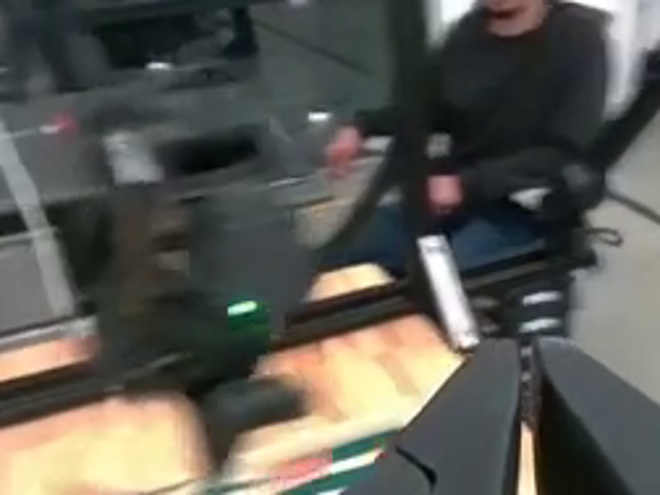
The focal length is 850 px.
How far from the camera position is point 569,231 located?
123.3cm

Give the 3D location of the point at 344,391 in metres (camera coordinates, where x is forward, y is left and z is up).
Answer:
(1.024, -0.021, -0.171)

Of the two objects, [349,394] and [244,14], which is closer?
[349,394]

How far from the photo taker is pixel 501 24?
1.87 metres

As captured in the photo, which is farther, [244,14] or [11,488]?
[244,14]

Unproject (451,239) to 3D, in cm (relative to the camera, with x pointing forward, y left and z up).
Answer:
(132.5, -19.5, 1.2)

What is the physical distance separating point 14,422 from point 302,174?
66.6cm

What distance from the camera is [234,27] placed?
3765 millimetres

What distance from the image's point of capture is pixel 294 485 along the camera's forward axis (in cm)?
87.7

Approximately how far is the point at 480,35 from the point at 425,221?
3.051 feet

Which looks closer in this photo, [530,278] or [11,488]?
[11,488]

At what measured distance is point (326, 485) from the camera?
87.0cm

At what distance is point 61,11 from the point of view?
3.68 m

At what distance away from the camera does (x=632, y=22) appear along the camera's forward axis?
12.030ft

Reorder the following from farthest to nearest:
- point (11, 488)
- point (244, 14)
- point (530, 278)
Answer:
1. point (244, 14)
2. point (530, 278)
3. point (11, 488)

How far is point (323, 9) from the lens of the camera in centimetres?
376.7

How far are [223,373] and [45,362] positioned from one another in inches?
24.42

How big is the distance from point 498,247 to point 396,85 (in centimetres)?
34.3

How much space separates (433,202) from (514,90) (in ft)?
2.70

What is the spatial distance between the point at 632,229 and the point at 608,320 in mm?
761

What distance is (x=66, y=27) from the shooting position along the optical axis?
370.6 centimetres

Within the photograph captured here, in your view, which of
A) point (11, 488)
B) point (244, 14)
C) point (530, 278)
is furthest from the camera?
point (244, 14)

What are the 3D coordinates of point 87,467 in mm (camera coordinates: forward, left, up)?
(960, 256, -236)
